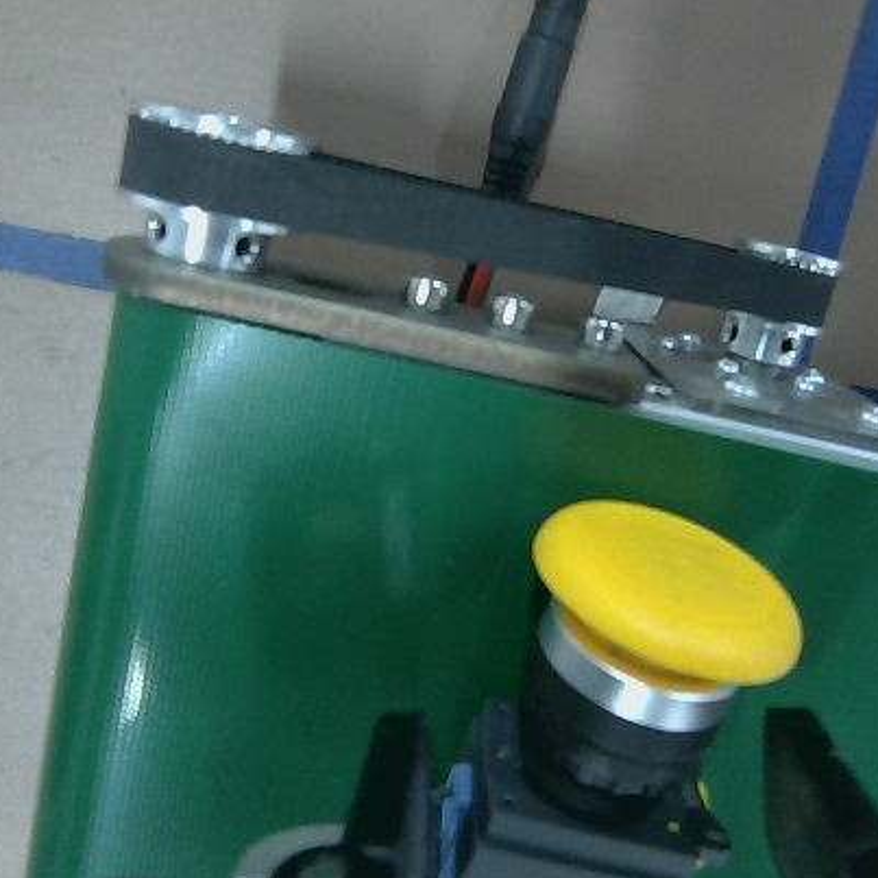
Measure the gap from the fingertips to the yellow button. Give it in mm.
40 millimetres.
